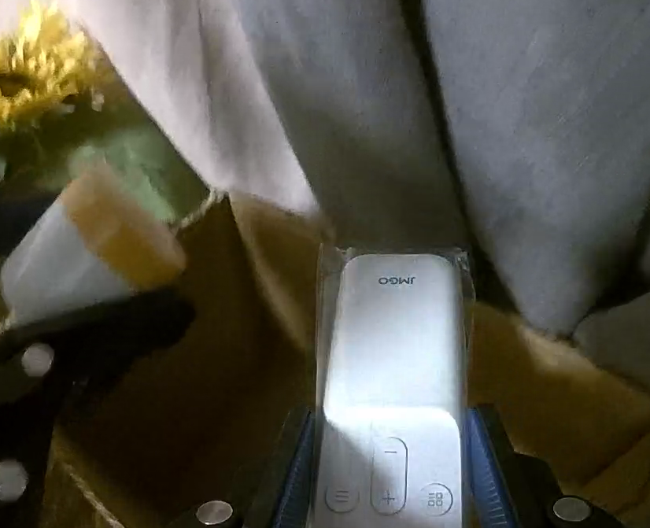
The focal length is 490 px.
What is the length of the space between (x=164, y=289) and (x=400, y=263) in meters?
0.07

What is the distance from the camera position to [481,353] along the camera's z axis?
0.19 meters

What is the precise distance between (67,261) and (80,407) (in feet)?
0.11

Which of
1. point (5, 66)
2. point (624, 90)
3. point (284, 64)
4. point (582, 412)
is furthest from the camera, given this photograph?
point (5, 66)

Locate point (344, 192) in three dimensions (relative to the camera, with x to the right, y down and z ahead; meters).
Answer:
(0.007, -0.027, 0.183)

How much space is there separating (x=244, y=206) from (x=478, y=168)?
0.413 ft

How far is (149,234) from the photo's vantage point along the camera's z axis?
0.380ft

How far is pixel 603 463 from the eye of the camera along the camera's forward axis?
0.18 metres

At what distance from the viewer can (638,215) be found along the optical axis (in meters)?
0.12

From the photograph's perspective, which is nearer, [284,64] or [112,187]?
[112,187]

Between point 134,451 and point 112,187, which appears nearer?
point 112,187

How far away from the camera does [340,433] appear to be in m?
0.11

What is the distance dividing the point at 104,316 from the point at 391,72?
97mm

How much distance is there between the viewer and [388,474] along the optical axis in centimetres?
10.3

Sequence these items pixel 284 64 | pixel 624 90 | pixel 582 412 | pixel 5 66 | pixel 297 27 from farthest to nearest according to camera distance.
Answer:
pixel 5 66
pixel 582 412
pixel 284 64
pixel 297 27
pixel 624 90

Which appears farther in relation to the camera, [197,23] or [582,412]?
[197,23]

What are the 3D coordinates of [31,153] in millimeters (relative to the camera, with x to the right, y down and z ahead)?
(-178, -67, 247)

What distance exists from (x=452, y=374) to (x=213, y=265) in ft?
0.53

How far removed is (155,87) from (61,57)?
2.41 inches

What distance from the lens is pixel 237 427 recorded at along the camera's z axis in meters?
0.31

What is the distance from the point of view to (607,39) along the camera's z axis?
9.1 cm

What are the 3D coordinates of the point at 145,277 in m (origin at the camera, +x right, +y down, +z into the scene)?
(-0.045, 0.003, 0.115)

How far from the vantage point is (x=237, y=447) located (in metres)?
0.30
